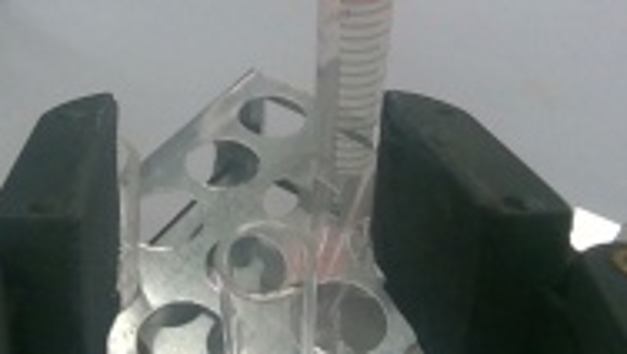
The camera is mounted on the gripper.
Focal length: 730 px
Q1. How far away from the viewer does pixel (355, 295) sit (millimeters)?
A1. 158 mm

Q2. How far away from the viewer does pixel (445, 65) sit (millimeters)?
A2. 355 mm

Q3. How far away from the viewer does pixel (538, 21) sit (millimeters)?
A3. 390 mm

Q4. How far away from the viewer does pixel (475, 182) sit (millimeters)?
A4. 85 mm

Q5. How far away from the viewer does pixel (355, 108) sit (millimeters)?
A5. 177 mm

